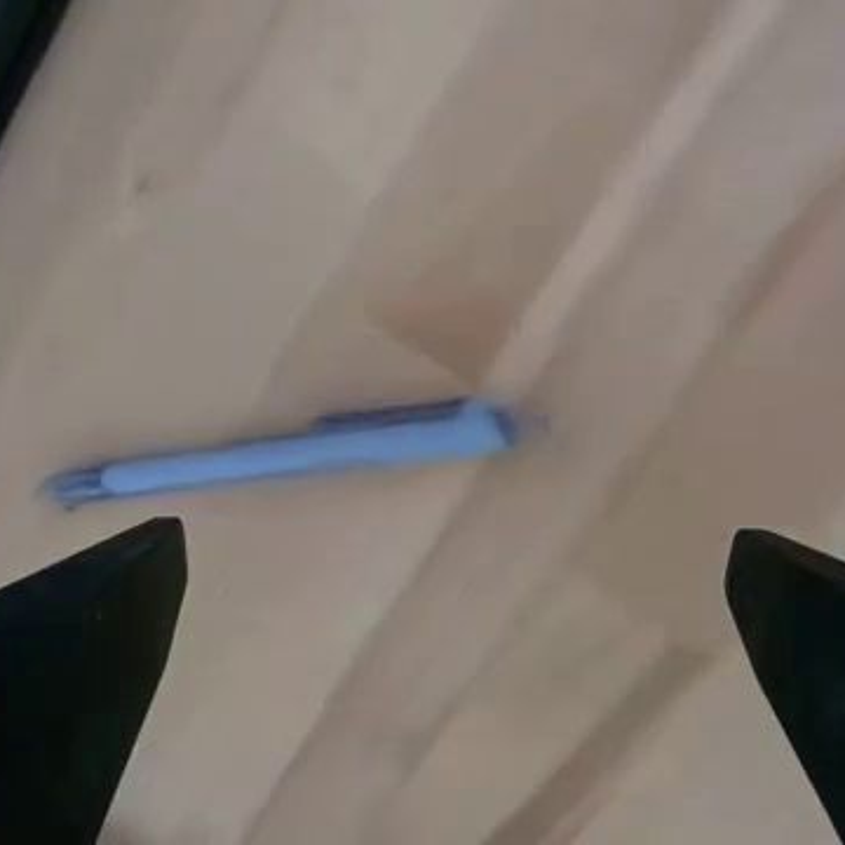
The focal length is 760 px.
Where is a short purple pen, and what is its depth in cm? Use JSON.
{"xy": [289, 454], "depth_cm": 20.4}
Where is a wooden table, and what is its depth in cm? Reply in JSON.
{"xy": [759, 280], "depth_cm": 18.6}
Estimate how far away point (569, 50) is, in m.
0.18
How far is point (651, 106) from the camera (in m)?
0.18
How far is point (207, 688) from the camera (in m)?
0.22
